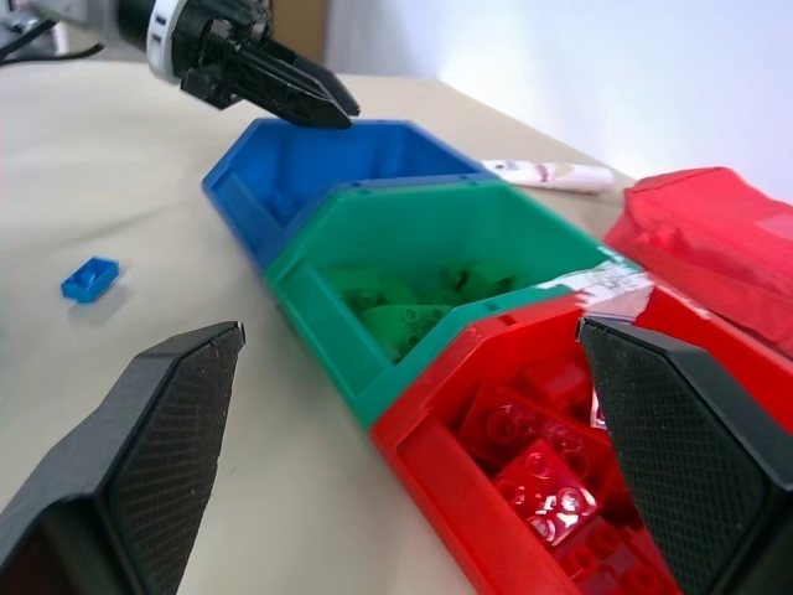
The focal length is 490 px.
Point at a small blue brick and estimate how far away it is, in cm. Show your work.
Position in the image: (92, 279)
Edges: (72, 298), (109, 260)
Size in the image = sqrt((109 - 72)^2 + (298 - 260)^2) = 53 px
Physical size ≈ 3.1 cm
Distance = focal length * physical size / size in the image = 490 * 3.1 / 53 = 28.7 cm
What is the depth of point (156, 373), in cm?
7.1
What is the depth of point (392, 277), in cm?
31.6
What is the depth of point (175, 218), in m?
0.36
